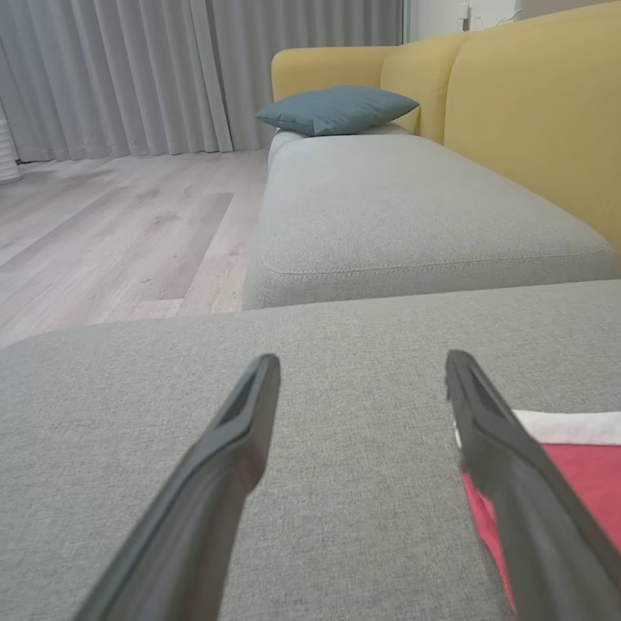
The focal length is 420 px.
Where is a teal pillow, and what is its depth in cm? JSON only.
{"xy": [347, 109], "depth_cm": 151.9}
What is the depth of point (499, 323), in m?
0.351
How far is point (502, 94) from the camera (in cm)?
103.4
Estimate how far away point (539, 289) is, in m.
0.428
